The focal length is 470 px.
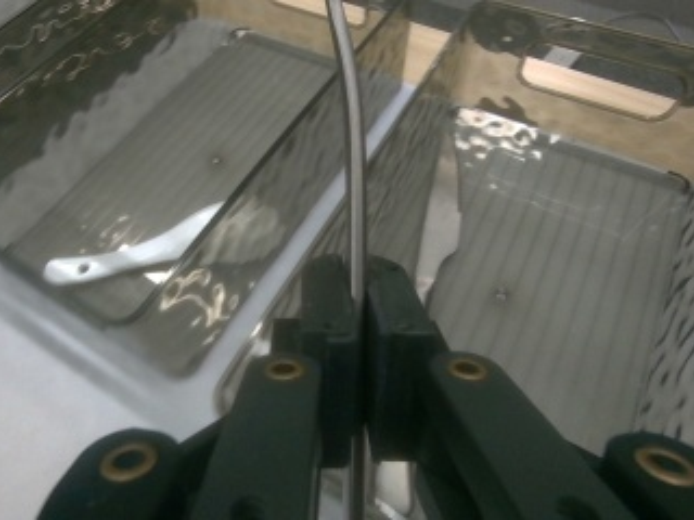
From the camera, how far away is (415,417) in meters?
0.078

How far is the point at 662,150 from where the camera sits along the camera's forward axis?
0.960 feet

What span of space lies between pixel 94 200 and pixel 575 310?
290mm

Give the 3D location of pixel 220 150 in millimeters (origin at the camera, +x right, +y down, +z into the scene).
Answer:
(-85, -73, 310)

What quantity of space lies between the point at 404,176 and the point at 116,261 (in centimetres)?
17.3

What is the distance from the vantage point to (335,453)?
0.261 feet

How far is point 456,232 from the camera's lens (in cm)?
27.8

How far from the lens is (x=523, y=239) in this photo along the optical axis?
0.277 metres

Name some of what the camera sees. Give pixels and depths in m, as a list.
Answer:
- white spoon [129,256]: 0.261 m

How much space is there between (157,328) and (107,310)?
0.087 metres

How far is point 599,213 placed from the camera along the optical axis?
0.942ft

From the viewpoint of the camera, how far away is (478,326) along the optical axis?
250 millimetres

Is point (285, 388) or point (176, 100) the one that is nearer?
point (285, 388)

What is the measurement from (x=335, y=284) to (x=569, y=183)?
0.824 feet

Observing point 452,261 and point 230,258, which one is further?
point 452,261

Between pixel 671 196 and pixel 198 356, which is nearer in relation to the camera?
pixel 198 356

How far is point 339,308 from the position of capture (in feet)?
0.278

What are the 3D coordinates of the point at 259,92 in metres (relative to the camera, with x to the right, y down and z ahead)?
(-0.064, -0.122, 0.339)
